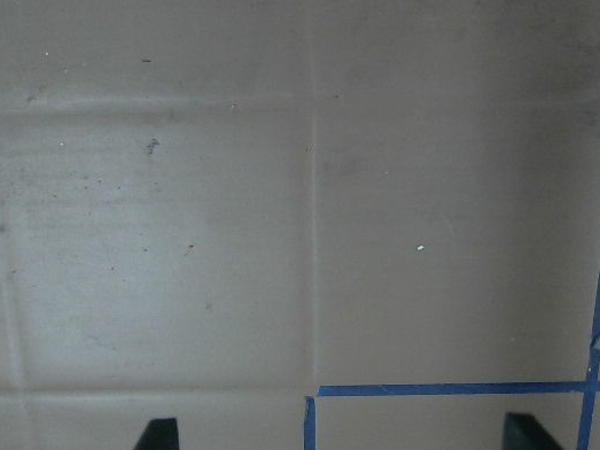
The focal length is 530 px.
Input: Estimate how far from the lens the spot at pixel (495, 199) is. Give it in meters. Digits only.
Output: 0.404
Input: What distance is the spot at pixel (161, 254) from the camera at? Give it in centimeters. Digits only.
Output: 41.3
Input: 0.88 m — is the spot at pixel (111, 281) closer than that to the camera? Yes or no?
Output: yes
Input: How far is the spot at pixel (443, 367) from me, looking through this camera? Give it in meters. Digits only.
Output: 0.432
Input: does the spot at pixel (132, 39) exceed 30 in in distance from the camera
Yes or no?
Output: no
